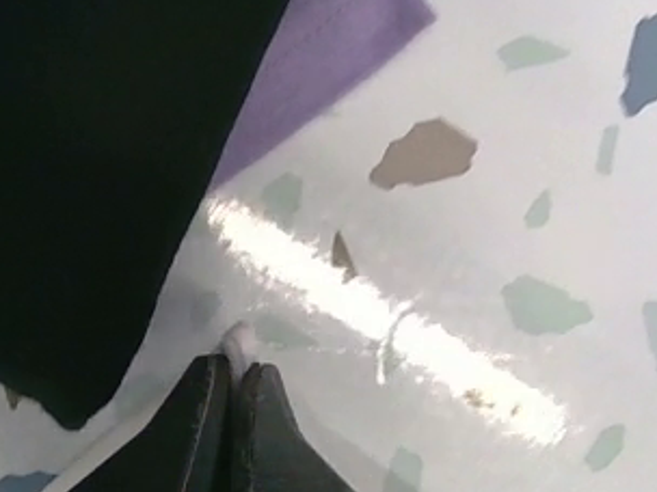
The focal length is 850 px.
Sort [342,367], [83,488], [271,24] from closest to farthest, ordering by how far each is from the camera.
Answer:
[83,488] < [271,24] < [342,367]

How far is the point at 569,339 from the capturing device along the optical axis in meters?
0.183

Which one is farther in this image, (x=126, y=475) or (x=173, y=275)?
(x=173, y=275)

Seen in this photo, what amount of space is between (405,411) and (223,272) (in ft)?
0.157

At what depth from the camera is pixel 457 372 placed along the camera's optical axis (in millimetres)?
178

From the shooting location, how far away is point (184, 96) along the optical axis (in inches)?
5.71

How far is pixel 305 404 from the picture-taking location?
17.2cm

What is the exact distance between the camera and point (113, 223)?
0.143 m

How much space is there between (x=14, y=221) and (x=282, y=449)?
6.6 centimetres

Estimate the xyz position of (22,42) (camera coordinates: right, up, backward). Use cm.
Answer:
(-5.0, 3.3, -13.4)

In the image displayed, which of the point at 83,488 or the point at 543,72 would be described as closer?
the point at 83,488

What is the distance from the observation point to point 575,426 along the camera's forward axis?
186 mm

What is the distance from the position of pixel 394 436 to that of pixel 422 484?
12 millimetres

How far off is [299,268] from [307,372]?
2.1 centimetres

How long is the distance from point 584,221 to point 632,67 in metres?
0.034

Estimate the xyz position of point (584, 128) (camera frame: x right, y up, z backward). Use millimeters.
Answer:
(54, 25, -180)

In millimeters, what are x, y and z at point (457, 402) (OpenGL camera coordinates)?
(27, -33, -179)

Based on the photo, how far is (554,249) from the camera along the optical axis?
0.181 meters

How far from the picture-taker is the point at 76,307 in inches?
5.65

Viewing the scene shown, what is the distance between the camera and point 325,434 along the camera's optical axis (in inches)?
6.83

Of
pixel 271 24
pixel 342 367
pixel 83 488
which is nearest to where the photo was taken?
pixel 83 488

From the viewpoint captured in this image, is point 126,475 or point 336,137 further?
point 336,137

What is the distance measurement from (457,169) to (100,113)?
0.241ft
